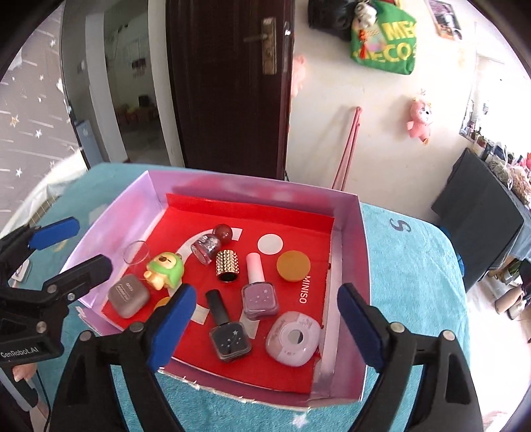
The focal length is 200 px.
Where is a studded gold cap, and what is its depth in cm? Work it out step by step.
Location: (227, 269)
Opposite edges: (226, 249), (227, 282)
Size in the image = √((227 − 226)² + (282 − 249)²) = 33 px
Real size ≈ 3.6 cm
Depth = focal length × real size / size in the image = 200 × 3.6 / 33 = 21.8 cm
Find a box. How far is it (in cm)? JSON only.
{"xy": [133, 215], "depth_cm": 26.0}
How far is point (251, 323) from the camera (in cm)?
18.9
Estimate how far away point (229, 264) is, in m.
0.213
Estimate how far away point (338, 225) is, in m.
0.255
